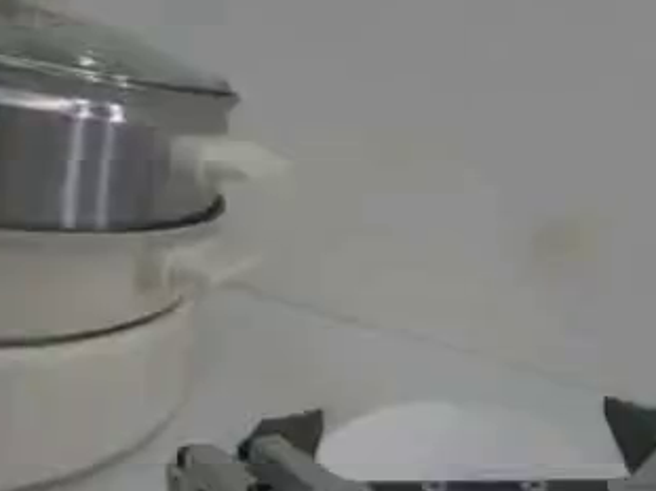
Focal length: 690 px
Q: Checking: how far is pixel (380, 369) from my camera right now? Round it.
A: 63 centimeters.
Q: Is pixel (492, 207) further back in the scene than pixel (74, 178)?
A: Yep.
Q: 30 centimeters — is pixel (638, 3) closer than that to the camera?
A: Nope.
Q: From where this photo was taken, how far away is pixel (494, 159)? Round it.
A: 67 centimeters.
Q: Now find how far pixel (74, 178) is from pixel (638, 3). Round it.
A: 52 centimeters.
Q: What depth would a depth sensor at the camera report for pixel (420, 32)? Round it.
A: 66 centimeters.
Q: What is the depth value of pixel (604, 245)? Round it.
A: 65 centimeters.
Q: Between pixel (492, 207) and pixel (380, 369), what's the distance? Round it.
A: 20 centimeters.
